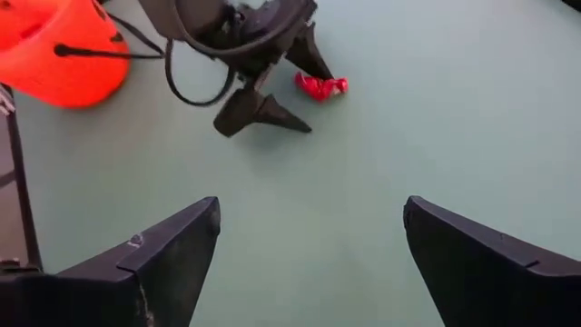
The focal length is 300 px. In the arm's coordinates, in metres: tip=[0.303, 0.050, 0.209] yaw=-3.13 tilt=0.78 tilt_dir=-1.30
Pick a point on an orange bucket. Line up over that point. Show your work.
Orange bucket: pixel (71, 81)
Where the gripper would land: (350, 259)
Gap right in the picture ≈ -0.346 m
Gap up in the picture ≈ 0.225 m
Picture right, in the arm's axes = (cos(yaw), sin(yaw)) = (cos(-3.13), sin(-3.13)) = (-1.000, -0.012)
Picture up, in the arm's axes = (-sin(yaw), cos(yaw)) = (0.012, -1.000)
Move = gap right × picture right + gap up × picture up = -0.346 × (-1.000, -0.012) + 0.225 × (0.012, -1.000) = (0.349, -0.221) m
Goal = tip + move = (0.303, 0.050) + (0.349, -0.221) = (0.652, -0.171) m
Distance to move = √(0.349² + (-0.221)²) = 0.413 m
Lined up to begin with (within 0.02 m)? 0.413 ≥ 0.02, so no
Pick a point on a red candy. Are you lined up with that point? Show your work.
Red candy: pixel (321, 89)
Where the gripper would land: (350, 259)
Gap right in the picture ≈ -0.020 m
Gap up in the picture ≈ 0.202 m
Picture right, in the arm's axes = (cos(yaw), sin(yaw)) = (cos(-3.13), sin(-3.13)) = (-1.000, -0.012)
Picture up, in the arm's axes = (-sin(yaw), cos(yaw)) = (0.012, -1.000)
Move = gap right × picture right + gap up × picture up = -0.020 × (-1.000, -0.012) + 0.202 × (0.012, -1.000) = (0.022, -0.202) m
Goal = tip + move = (0.303, 0.050) + (0.022, -0.202) = (0.325, -0.152) m
Distance to move = √(0.022² + (-0.202)²) = 0.203 m
Lined up (within 0.02 m)? 0.203 ≥ 0.02, so no
